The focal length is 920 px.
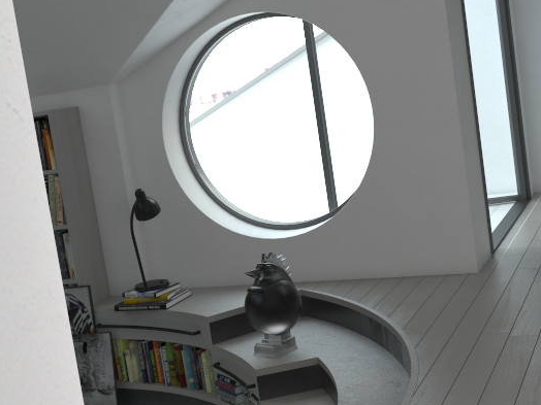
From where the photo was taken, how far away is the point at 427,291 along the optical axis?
209 inches

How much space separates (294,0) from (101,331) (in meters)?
2.51

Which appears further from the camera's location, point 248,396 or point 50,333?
point 248,396

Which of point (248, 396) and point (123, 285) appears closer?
point (248, 396)

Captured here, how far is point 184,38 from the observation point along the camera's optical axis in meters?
6.03

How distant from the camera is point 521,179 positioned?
7.92m

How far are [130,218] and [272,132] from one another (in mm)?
20681

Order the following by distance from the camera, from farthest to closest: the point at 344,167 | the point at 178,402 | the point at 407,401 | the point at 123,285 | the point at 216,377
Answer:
the point at 344,167, the point at 123,285, the point at 178,402, the point at 216,377, the point at 407,401

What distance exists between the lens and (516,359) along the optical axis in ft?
12.9

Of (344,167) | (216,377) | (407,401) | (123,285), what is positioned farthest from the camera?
(344,167)

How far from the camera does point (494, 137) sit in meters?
29.5

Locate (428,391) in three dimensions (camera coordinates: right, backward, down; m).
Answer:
(0.62, -3.69, 0.75)

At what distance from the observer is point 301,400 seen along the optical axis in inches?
189

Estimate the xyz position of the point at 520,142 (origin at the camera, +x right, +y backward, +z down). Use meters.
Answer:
(2.12, -7.98, -0.51)

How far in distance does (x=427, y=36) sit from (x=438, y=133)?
1.88 feet

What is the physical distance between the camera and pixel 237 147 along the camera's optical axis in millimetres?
26561

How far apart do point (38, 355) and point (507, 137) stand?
29475mm

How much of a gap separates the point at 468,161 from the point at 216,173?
21.3m

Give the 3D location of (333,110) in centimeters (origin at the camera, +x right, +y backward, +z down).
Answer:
(293, -4303, -428)

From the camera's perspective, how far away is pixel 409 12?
548 cm

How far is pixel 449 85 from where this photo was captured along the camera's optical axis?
17.9ft

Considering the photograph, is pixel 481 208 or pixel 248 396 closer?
pixel 248 396

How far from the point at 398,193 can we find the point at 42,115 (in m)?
2.51
